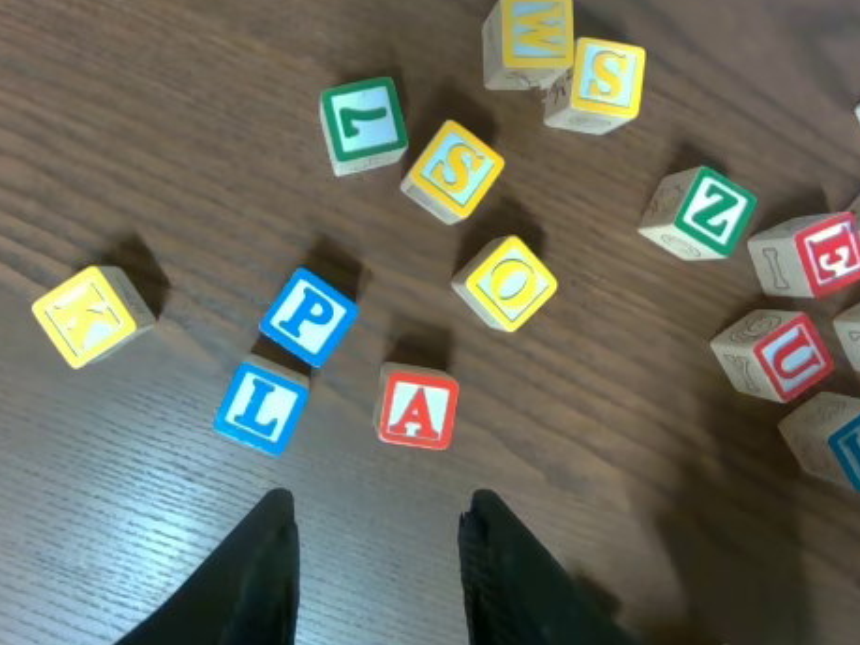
Q: If the camera image is displayed rotated a half-turn, which side, left or right, would the yellow-faced cube at pixel (506, 284) be on relative to the block at pixel (94, 315)?
A: left
Q: If the block at pixel (94, 315) were nudged slightly to the left in the image, would the gap between it and the yellow-faced cube at pixel (506, 284) in the photo shrink?
A: no
